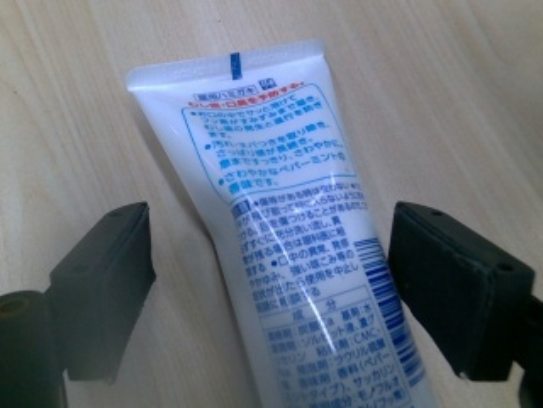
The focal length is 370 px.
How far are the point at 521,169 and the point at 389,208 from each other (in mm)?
46

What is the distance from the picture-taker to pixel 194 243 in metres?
0.112

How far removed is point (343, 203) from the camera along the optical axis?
0.300ft

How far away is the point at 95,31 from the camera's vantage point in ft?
0.393

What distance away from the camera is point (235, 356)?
108mm

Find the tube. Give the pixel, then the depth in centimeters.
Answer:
(285, 221), 8.6 centimeters

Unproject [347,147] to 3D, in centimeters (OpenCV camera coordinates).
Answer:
(2.0, -1.6, 10.3)

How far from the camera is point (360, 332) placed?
0.079 m

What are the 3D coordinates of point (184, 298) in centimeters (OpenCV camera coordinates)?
(-2.6, 2.8, 10.9)

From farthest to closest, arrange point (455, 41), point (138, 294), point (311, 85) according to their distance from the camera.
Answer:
point (455, 41) → point (311, 85) → point (138, 294)

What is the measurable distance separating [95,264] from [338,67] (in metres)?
0.100

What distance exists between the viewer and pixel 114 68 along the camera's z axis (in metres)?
0.118

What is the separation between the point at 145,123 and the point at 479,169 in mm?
109

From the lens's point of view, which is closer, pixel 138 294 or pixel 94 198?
pixel 138 294

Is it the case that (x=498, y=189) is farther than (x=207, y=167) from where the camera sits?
Yes

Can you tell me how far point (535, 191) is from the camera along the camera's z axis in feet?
0.413

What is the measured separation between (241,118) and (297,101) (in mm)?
17

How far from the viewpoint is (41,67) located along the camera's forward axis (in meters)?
0.116
